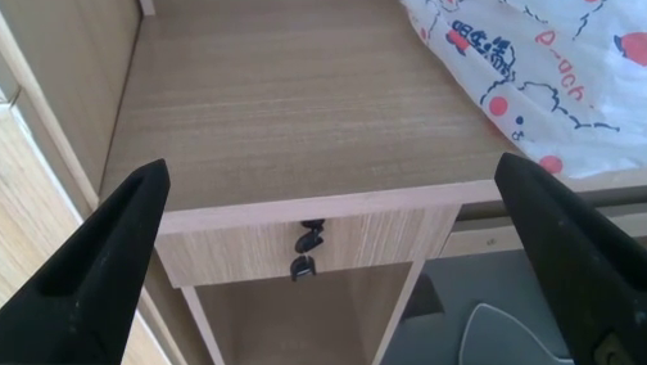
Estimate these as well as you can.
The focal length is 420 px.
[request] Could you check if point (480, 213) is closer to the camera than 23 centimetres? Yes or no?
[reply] No
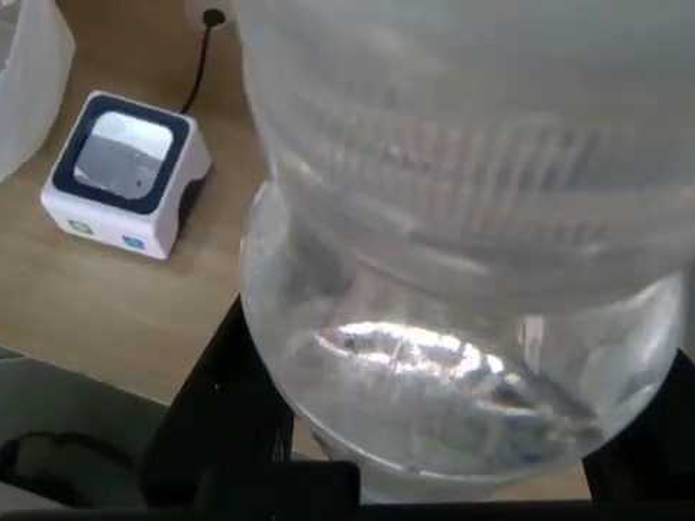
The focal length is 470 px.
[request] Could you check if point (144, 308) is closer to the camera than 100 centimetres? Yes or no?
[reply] Yes
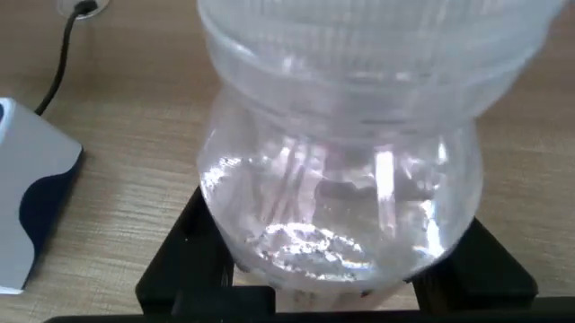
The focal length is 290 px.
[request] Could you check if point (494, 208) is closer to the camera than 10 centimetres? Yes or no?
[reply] No
